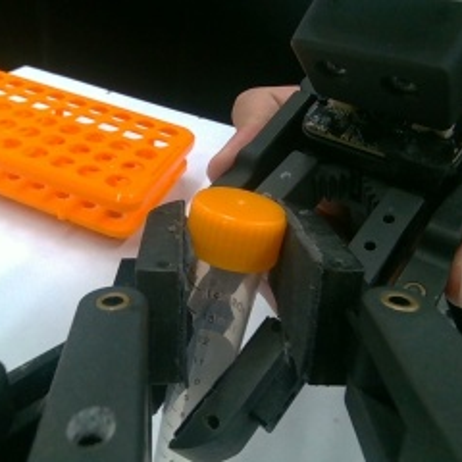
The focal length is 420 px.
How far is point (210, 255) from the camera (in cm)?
9.1
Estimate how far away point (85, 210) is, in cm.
30.2
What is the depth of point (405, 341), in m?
0.060
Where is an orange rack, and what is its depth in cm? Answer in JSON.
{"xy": [79, 158], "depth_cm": 30.1}
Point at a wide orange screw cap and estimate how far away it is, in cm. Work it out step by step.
Pixel: (235, 220)
Edge pixels: (187, 218), (281, 241)
Size in the image = √((281 - 187)² + (241 - 218)²) = 97 px
Physical size ≈ 2.1 cm
Depth = focal length × physical size / size in the image = 420 × 2.1 / 97 = 9.1 cm
